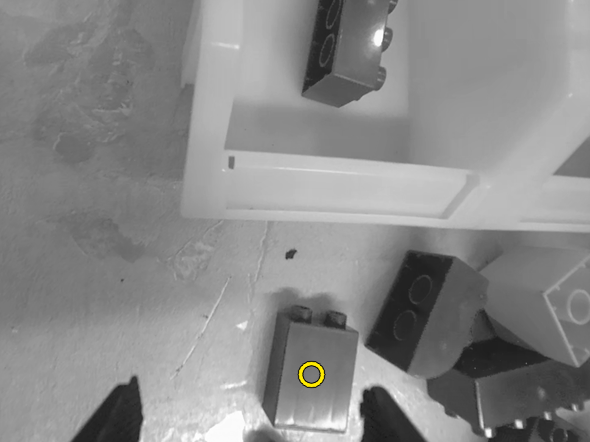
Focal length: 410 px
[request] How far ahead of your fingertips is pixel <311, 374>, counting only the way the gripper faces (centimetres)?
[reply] 5.2 centimetres
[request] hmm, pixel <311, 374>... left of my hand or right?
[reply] right
